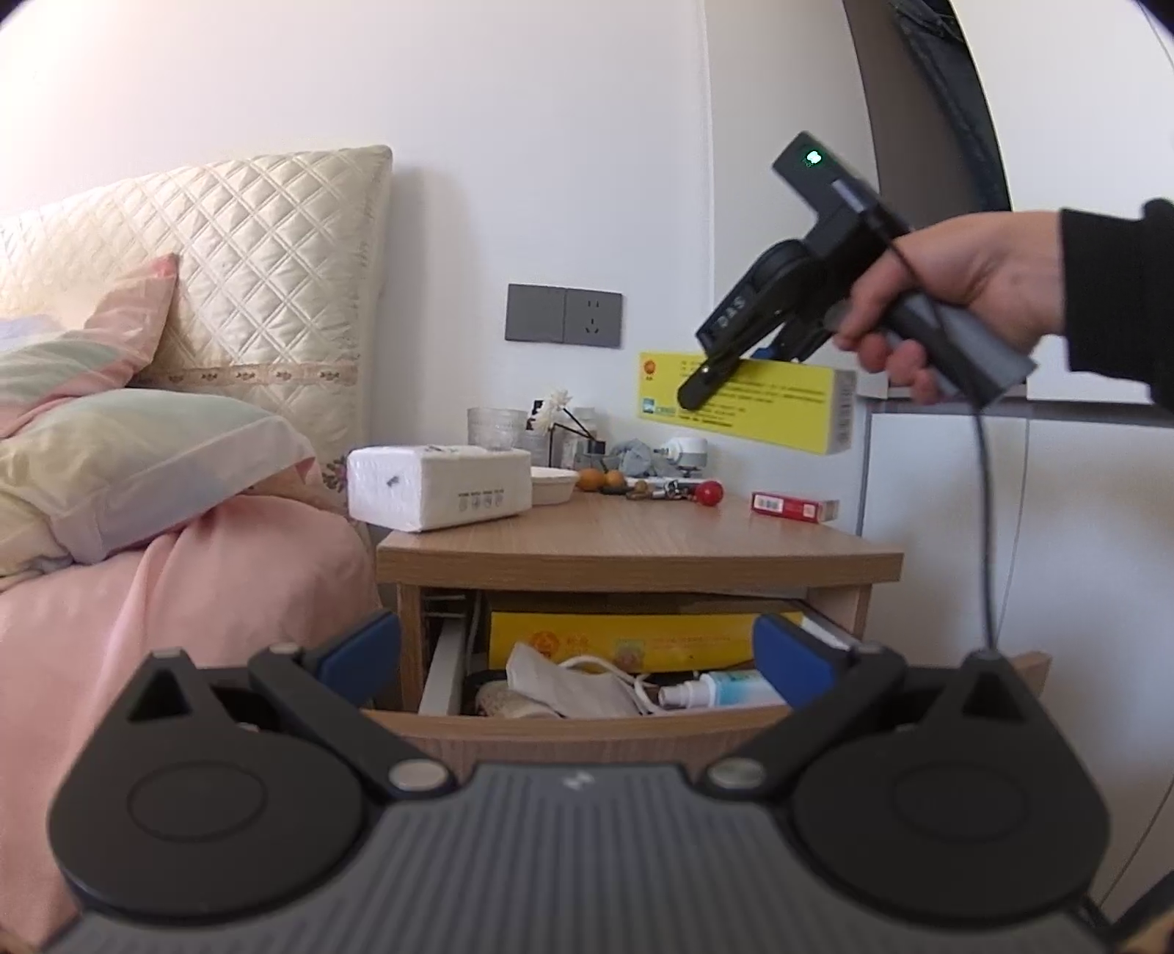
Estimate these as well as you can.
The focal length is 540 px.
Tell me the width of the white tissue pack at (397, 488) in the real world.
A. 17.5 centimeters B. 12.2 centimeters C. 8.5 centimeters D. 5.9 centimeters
D
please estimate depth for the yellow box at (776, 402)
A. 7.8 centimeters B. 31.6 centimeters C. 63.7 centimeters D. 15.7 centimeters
B
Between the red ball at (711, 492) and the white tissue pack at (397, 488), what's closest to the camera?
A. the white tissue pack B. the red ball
A
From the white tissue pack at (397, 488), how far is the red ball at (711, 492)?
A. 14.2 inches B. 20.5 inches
A
